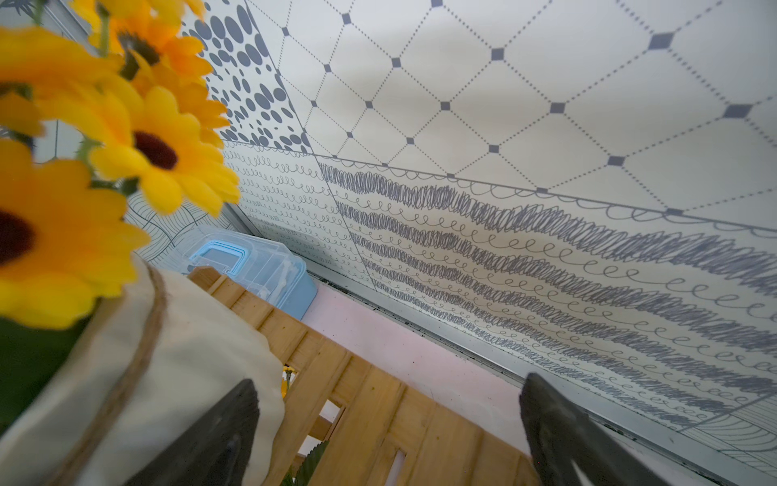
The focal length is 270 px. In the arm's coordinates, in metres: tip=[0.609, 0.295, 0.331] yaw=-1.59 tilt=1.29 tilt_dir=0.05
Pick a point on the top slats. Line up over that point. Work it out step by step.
Top slats: at (378, 400)
Spot straight below the gripper: (400, 418)
Offset right in the image ≈ -0.009 m
Offset up in the image ≈ 0.007 m
Image right, in the arm's axes = (cos(yaw), sin(yaw)) = (cos(-1.59), sin(-1.59)) = (-0.019, -1.000)
Image up, in the arm's axes = (-sin(yaw), cos(yaw)) = (1.000, -0.019)
Move = offset right × image right + offset up × image up = -0.009 × (-0.019, -1.000) + 0.007 × (1.000, -0.019) = (0.007, 0.009) m
Goal = tip + move = (0.609, 0.295) + (0.007, 0.009) = (0.616, 0.304) m
Length of the move = √(0.007² + 0.009²) = 0.011 m
Lined up already (within 0.02 m)? 0.011 < 0.02, so yes
